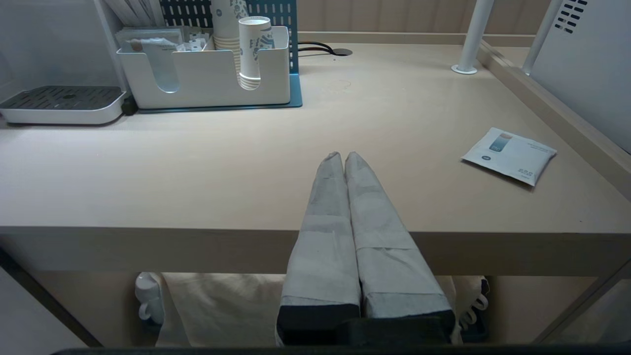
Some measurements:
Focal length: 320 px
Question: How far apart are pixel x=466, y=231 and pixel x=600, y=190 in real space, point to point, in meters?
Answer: 0.223 meters

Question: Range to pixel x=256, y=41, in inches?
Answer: 21.0 inches

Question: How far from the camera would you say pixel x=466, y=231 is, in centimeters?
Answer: 37.0 centimeters

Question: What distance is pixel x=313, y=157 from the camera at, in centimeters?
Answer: 47.8 centimeters

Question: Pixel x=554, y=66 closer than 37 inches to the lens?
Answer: yes

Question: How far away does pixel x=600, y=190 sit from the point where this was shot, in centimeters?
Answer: 42.8 centimeters

